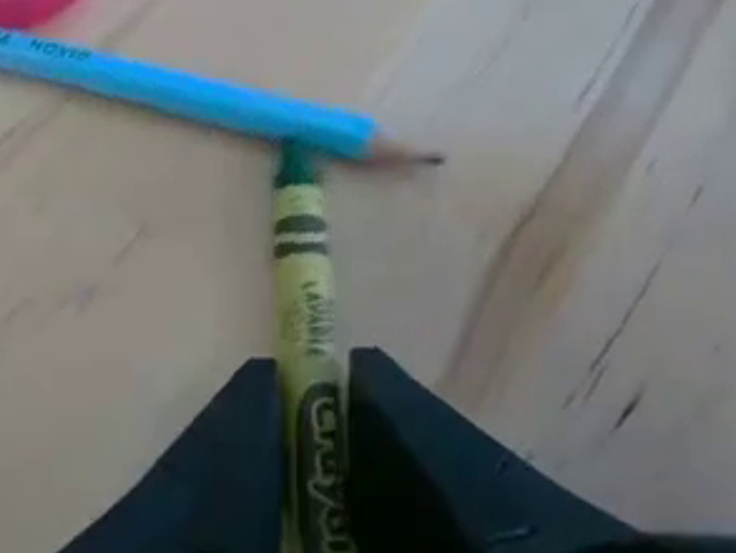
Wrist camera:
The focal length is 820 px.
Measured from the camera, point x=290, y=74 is eleven centimetres away.
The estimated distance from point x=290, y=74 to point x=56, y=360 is five centimetres.
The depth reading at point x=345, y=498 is nine centimetres.
